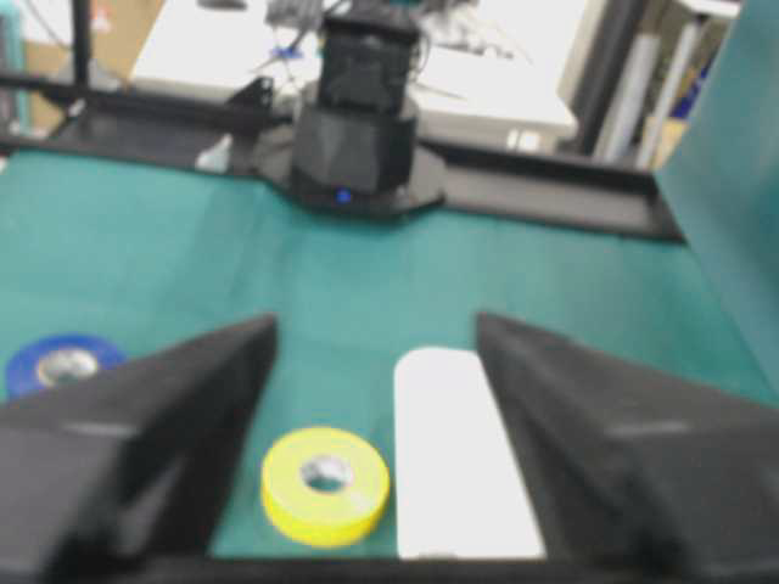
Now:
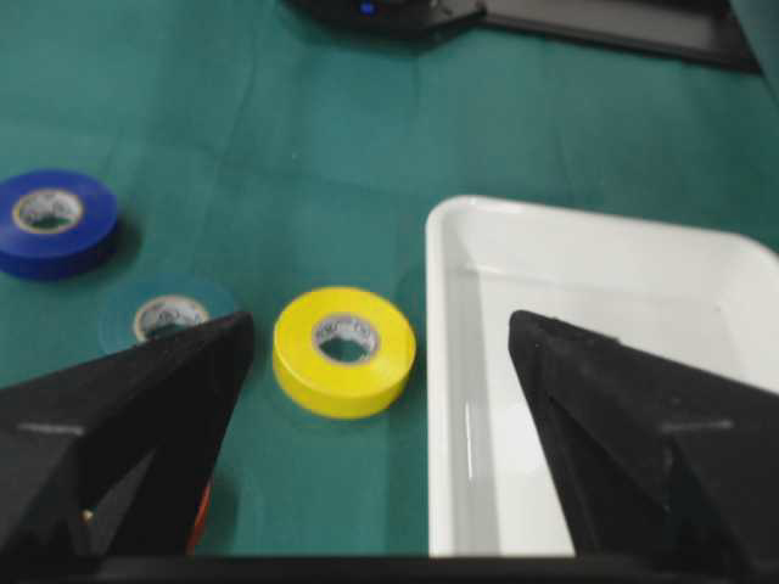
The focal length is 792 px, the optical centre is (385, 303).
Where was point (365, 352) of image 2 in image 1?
[343, 485]
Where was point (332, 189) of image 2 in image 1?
[314, 347]
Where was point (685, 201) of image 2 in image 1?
[625, 354]
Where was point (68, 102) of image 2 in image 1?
[83, 277]
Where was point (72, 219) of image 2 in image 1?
[86, 375]
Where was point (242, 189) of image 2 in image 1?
hidden
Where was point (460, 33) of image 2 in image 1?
[424, 215]
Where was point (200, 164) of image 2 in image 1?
[197, 328]
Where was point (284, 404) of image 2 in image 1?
[271, 533]
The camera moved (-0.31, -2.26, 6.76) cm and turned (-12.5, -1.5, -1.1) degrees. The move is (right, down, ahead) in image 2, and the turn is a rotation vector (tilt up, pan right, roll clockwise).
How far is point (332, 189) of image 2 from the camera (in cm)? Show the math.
Match in image 1: (314, 347)
Lens distortion: small
Corrected for the turn = (314, 347) rotated by (12.5, 1.5, 1.1) degrees = (335, 172)
Parallax in y = 172 - 189 = -17 px
Pixels from centre = 172 - 303 = -131 px
Depth = (focal length * move down - pixels from centre * move ahead) / parallax = (792 * (-2.26) - (-131) * 6.76) / (-17) = (-1789.92 - (-885.56)) / (-17) = -904.36 / (-17) = 53.2 cm
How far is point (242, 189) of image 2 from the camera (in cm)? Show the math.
Match in image 1: hidden, so can't triangulate
Depth ≈ 50.9 cm
